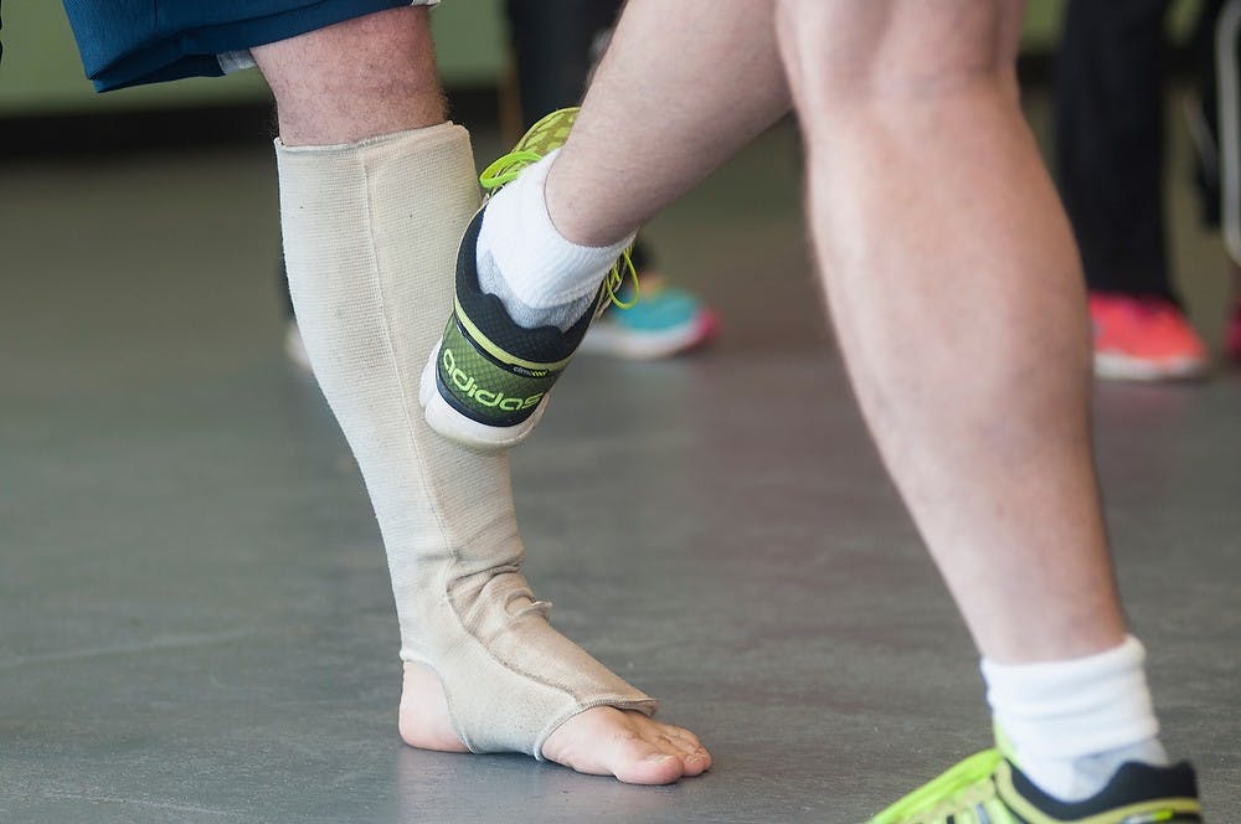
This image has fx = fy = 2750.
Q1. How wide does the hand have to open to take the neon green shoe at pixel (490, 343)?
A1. Roughly 0.08 m

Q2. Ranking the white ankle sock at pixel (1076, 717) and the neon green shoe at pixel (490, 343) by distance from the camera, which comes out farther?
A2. The neon green shoe

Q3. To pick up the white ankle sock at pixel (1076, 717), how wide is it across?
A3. Roughly 0.09 m

